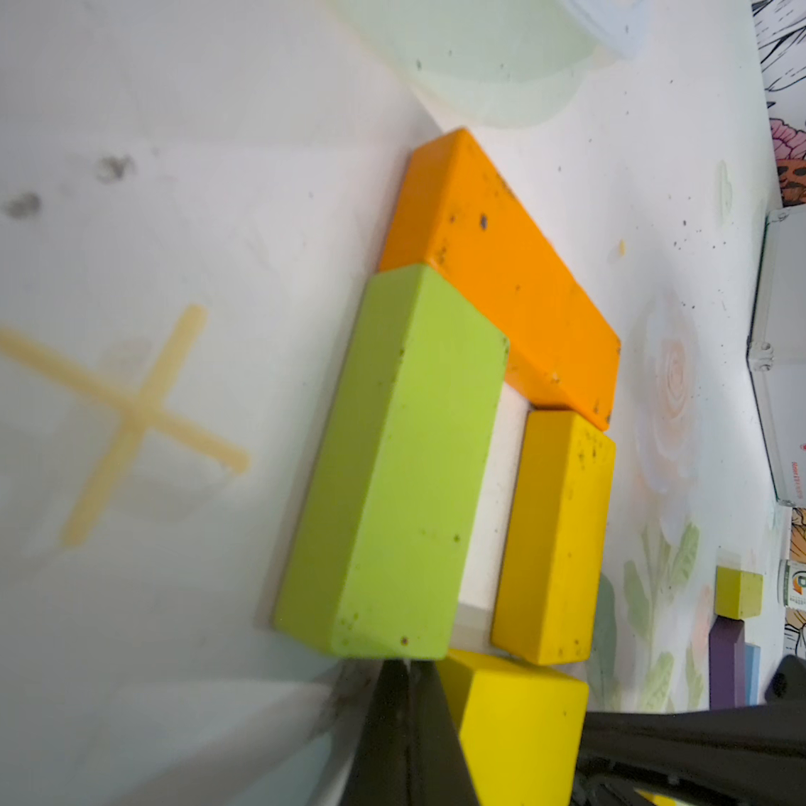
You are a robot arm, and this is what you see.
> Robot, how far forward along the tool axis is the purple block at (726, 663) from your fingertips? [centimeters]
13.5
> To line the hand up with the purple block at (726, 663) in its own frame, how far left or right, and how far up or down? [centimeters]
19.4 right; 17.5 down
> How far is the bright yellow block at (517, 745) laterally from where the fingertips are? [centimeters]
2.3 right
